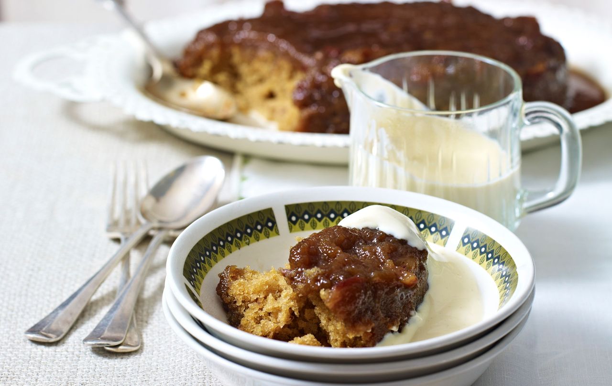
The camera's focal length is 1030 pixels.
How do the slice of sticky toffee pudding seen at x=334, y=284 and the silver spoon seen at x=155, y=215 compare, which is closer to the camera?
the slice of sticky toffee pudding

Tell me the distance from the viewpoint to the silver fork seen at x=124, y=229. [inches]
20.6 inches

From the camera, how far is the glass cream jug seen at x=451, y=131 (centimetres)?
47.5 centimetres

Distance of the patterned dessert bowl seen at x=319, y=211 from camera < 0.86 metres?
yes

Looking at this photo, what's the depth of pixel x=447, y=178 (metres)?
0.482 metres

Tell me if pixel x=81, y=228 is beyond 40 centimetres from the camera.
yes

